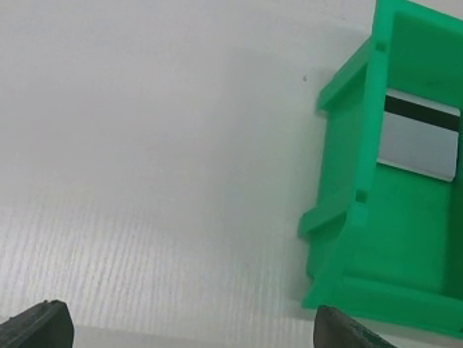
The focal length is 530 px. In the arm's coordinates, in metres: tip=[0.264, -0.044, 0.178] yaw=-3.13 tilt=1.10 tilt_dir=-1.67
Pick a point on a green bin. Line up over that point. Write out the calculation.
Green bin: at (412, 249)
Going straight down, the gripper lands at: (140, 334)
Offset right in the image: about 0.183 m
Offset up in the image: about 0.060 m
Image right, in the arm's axes = (cos(yaw), sin(yaw)) = (cos(-3.13), sin(-3.13)) = (-1.000, -0.012)
Image up, in the arm's axes = (-sin(yaw), cos(yaw)) = (0.012, -1.000)
Move = offset right * image right + offset up * image up = 0.183 * (-1.000, -0.012) + 0.060 * (0.012, -1.000) = (-0.182, -0.062) m
Goal = tip + move = (0.264, -0.044) + (-0.182, -0.062) = (0.082, -0.106) m
Distance to move = sqrt((-0.182)^2 + (-0.062)^2) = 0.192 m
Lined up already (within 0.02 m)? 0.192 >= 0.02, so no
